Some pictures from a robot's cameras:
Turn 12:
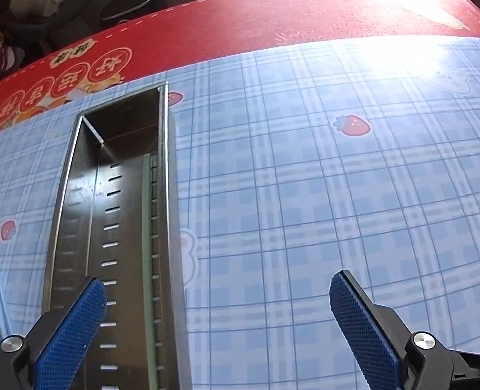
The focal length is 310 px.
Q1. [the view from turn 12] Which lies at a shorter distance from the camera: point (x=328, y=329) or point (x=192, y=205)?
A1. point (x=328, y=329)

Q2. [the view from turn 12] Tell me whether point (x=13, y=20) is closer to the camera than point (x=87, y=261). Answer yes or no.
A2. No

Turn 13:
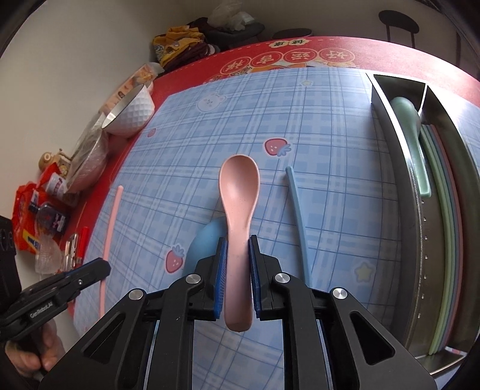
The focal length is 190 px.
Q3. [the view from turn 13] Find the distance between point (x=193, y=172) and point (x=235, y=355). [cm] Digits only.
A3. 20

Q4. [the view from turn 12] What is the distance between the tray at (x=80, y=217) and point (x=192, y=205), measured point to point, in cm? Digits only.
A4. 9

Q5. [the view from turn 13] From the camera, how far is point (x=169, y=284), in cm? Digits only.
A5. 17

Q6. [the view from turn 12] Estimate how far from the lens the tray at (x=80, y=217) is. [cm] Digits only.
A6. 23

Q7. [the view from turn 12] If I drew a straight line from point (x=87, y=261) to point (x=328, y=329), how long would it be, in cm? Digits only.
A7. 18

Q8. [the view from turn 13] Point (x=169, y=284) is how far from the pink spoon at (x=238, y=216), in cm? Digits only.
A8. 11

